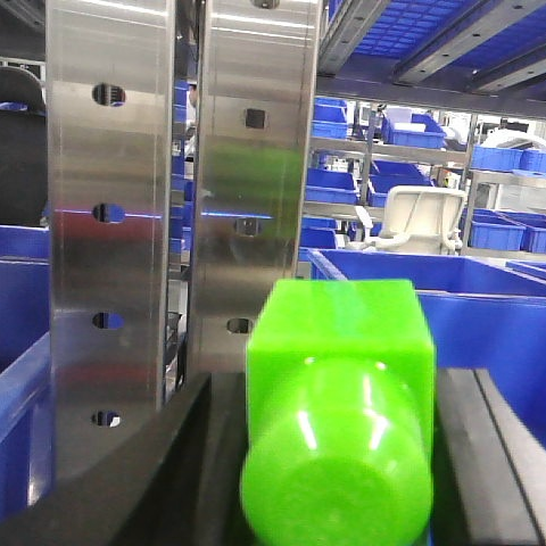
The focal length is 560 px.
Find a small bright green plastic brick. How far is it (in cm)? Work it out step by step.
Location: (340, 369)
Edges: (249, 412), (432, 414)
Apparent size = sqrt((432 - 249)^2 + (414 - 412)^2) = 183 px
True size: about 3.0 cm
Distance = focal length * true size / apparent size = 560 * 3.0 / 183 = 9.2 cm
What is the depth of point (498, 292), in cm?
100.5
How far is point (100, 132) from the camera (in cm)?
22.4
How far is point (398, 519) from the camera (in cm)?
8.3
